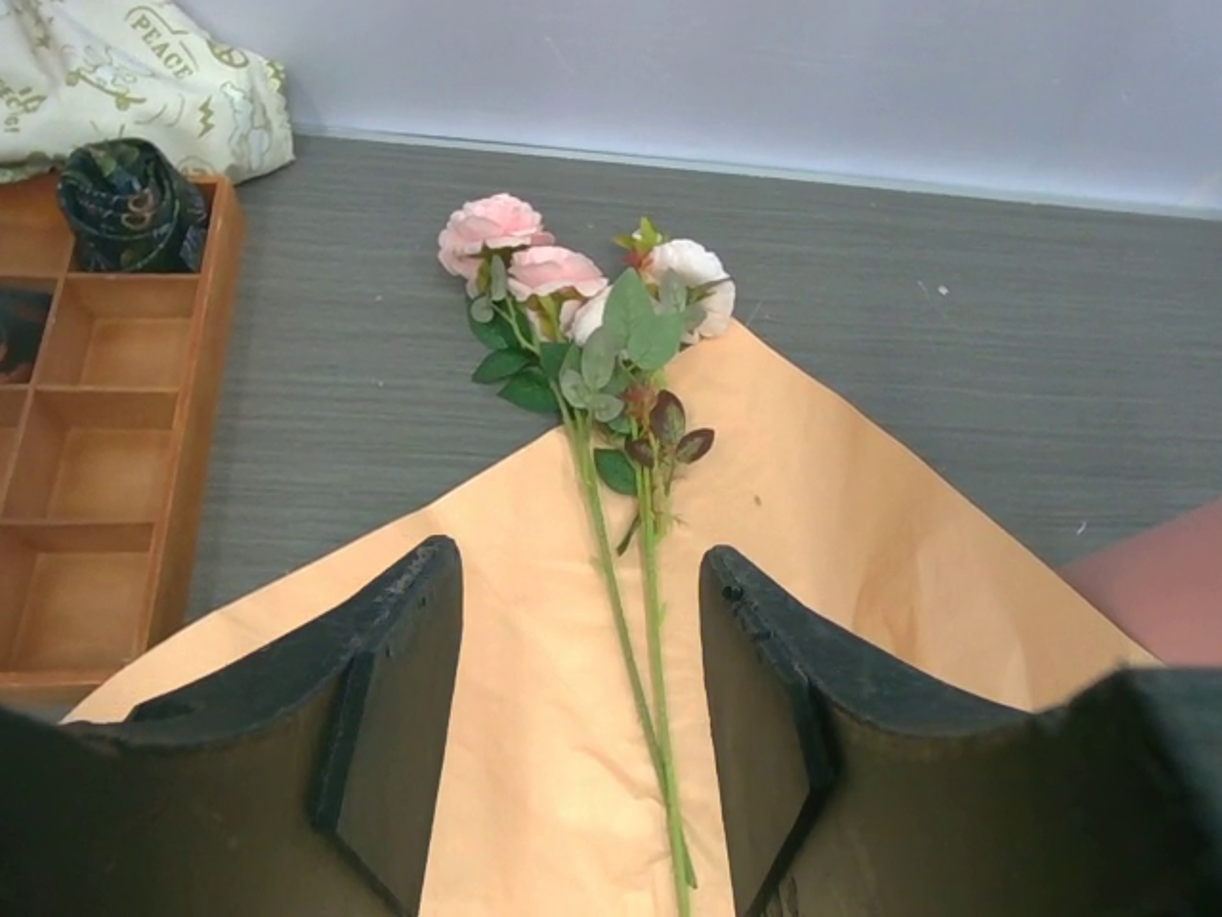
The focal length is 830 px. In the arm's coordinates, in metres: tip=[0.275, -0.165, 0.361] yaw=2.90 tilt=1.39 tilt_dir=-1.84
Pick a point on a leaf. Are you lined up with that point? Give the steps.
Leaf: at (615, 472)
Spot straight below the gripper: (491, 808)
Error right in the image ≈ 0.067 m
Error up in the image ≈ 0.200 m
Image right, in the arm's axes = (cos(yaw), sin(yaw)) = (cos(2.90), sin(2.90)) = (-0.971, 0.239)
Image up, in the arm's axes = (-sin(yaw), cos(yaw)) = (-0.239, -0.971)
Move = error right × image right + error up × image up = 0.067 × (-0.971, 0.239) + 0.200 × (-0.239, -0.971) = (-0.113, -0.178) m
New position = tip + move = (0.275, -0.165) + (-0.113, -0.178) = (0.162, -0.343) m
Distance to move = √((-0.113)² + (-0.178)²) = 0.211 m
Lined up (within 0.02 m)? 0.211 ≥ 0.02, so no
